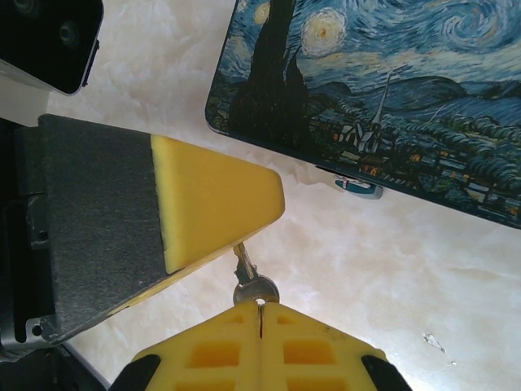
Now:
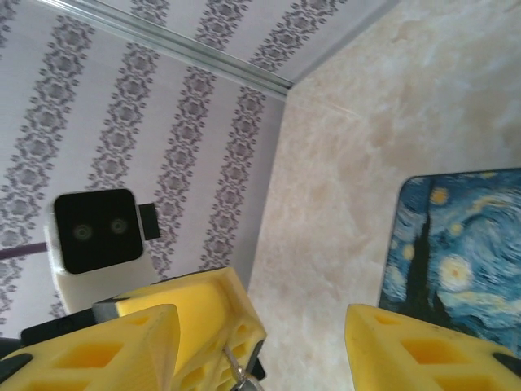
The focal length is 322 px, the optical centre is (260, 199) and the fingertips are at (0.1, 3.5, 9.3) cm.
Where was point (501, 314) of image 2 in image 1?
[372, 73]
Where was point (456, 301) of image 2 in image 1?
[318, 68]
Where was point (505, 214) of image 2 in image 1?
out of view
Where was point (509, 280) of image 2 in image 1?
[390, 31]
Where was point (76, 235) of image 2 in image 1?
out of view
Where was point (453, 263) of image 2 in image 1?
[322, 20]
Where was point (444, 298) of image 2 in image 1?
[304, 67]
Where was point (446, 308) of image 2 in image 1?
[304, 79]
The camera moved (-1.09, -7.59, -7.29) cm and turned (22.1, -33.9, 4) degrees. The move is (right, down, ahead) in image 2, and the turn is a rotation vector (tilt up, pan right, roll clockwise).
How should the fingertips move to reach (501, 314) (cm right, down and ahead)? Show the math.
In image 1: (372, 73)
Lens distortion: small
Without the rotation = (372, 73) rotated by (-22.1, 33.9, -4) degrees = (644, 160)
Parallax in y = 160 − 314 = -154 px
Pixels from centre = 160 − 199 = -39 px
Depth = (focal length × move down − pixels from centre × move ahead) / parallax = (322 × (-7.59) − (-39) × (-7.29)) / (-154) = (-2443.98 − 284.31) / (-154) = -2728.29 / (-154) = 17.7 cm
Right of the camera ≈ 13.5 cm
Down from the camera ≈ 6.4 cm
From the fingertips = (right, down, depth) − fingertips = (13.5, 6.4, 17.7) − (0.1, 3.5, 9.3) = (13.4, 2.9, 8.4) cm
Would the fingertips close on that exact spot? no
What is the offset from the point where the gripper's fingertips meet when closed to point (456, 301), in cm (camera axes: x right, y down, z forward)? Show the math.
In image 1: (318, 68)
Lens distortion: small
Without the rotation = (318, 68) rotated by (-22.1, 33.9, -4) degrees = (545, 170)
Parallax in y = 170 − 301 = -131 px
Pixels from centre = 170 − 199 = -29 px
Depth = (focal length × move down − pixels from centre × move ahead) / parallax = (322 × (-7.59) − (-29) × (-7.29)) / (-131) = (-2443.98 − 211.41) / (-131) = -2655.39 / (-131) = 20.3 cm
Right of the camera ≈ 12.6 cm
Down from the camera ≈ 6.5 cm
From the fingertips = (right, down, depth) − fingertips = (12.6, 6.5, 20.3) − (0.1, 3.5, 9.3) = (12.5, 3.0, 11.0) cm
Would the fingertips close on that exact spot? no
